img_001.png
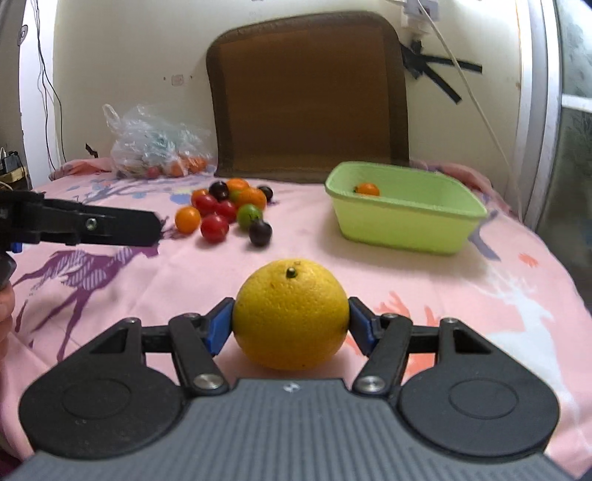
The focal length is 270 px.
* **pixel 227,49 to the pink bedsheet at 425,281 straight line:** 21.3 inches.
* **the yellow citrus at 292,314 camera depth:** 4.3 inches.
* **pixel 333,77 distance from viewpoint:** 17.4 inches.
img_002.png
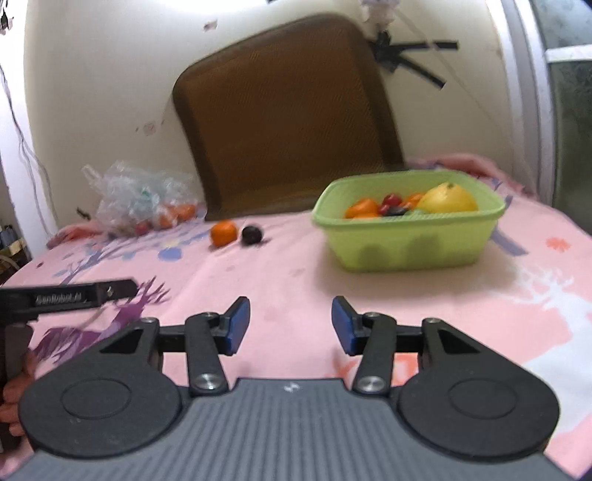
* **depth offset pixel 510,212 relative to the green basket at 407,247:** 2.3 inches.
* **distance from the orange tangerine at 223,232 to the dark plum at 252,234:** 1.5 inches.
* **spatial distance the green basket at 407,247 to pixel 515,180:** 17.1 inches.
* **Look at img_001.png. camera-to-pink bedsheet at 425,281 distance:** 8.5 inches.
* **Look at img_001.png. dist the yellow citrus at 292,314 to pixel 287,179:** 15.4 inches.
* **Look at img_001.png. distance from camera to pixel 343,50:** 16.3 inches.
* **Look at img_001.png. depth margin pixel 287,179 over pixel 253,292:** 14.2 inches.
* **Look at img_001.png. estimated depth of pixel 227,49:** 18.0 inches.
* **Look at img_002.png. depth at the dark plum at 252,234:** 13.3 inches.
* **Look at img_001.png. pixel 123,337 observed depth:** 2.8 inches.
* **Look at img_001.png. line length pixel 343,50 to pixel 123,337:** 20.8 inches.
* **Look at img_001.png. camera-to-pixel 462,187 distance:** 12.0 inches.
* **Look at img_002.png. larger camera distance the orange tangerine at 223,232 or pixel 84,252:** Pixel 84,252.
